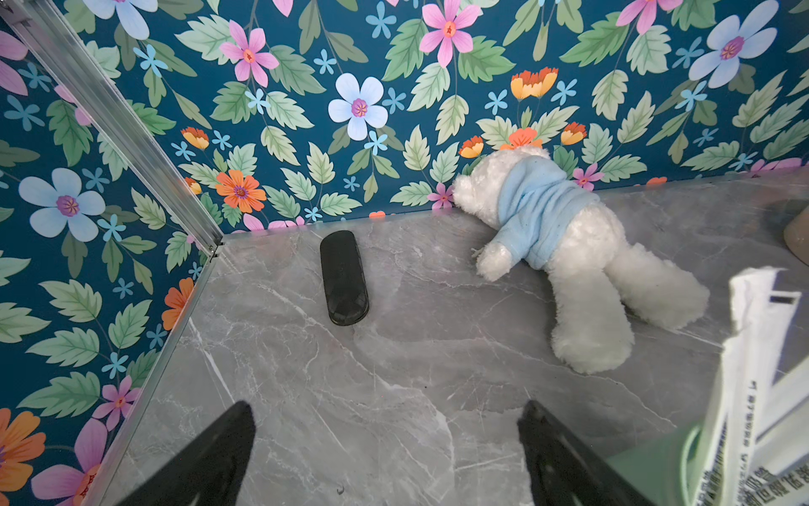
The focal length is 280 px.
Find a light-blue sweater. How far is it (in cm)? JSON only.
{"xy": [540, 201], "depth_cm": 35.1}
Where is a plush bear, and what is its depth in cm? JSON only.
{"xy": [554, 225], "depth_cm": 33.5}
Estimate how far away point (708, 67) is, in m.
0.376
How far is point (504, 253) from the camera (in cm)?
35.7
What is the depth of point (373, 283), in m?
0.439
